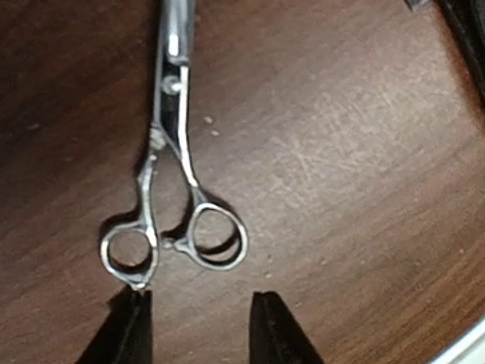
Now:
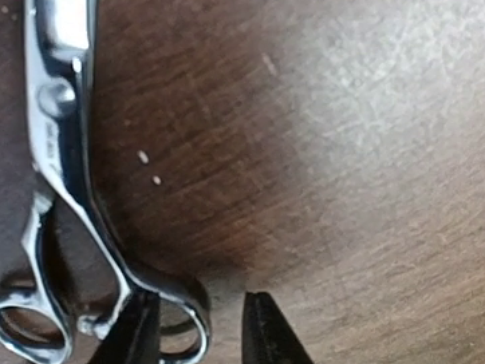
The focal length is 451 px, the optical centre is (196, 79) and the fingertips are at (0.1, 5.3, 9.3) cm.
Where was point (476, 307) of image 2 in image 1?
[413, 227]
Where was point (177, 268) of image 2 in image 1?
[225, 193]
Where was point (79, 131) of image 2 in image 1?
[178, 104]
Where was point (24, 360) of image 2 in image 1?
[120, 283]
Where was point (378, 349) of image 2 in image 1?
[351, 263]
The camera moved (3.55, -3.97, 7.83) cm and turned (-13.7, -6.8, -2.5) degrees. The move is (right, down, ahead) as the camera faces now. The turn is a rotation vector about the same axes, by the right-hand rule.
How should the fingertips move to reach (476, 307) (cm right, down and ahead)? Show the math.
Match in image 1: (413, 227)
Lens distortion: too large to triangulate
Depth ≈ 10.7 cm
Right of the camera ≈ 8.5 cm
Down from the camera ≈ 6.9 cm
Offset = (right, down, depth) - fingertips = (8.5, 6.9, 10.7) - (0.1, 5.3, 9.3) = (8.4, 1.6, 1.4) cm
Would closing now pinch that exact spot? no
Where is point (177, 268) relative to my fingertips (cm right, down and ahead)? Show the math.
Match in image 1: (225, 193)
Lens distortion: large, but it has little effect on this depth
With the camera's turn undone = (225, 193) rotated by (13.7, 6.8, 2.5) degrees = (275, 86)
Shift in y = 86 - 268 = -182 px
Pixels from centre = 86 - 79 = 7 px
Depth = (focal length × move down - pixels from centre × move ahead) / shift = (451 × (-3.97) - 7 × 7.83) / (-182) = (-1790.47 - 54.81) / (-182) = -1845.28 / (-182) = 10.1 cm
Right of the camera ≈ -0.4 cm
Down from the camera ≈ 4.5 cm
Offset = (right, down, depth) - fingertips = (-0.4, 4.5, 10.1) - (0.1, 5.3, 9.3) = (-0.5, -0.8, 0.8) cm
Would closing now pinch that exact spot? maybe
